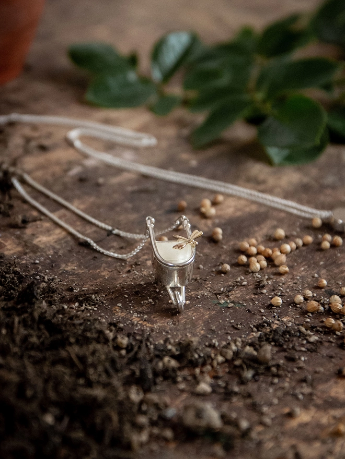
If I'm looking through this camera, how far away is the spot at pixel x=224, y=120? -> Around 20 cm.
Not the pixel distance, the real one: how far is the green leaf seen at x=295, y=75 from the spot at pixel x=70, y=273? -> roughly 9 cm
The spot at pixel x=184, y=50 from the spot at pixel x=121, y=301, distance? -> Straight line: 10 cm.
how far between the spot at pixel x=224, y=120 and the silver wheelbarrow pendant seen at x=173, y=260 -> About 6 cm.
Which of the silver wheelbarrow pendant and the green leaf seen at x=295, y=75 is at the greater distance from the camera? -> Looks like the green leaf.
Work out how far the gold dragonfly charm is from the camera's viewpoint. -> I'd say 15 cm.
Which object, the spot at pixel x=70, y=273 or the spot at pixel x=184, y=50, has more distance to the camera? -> The spot at pixel x=184, y=50 lies farther out.
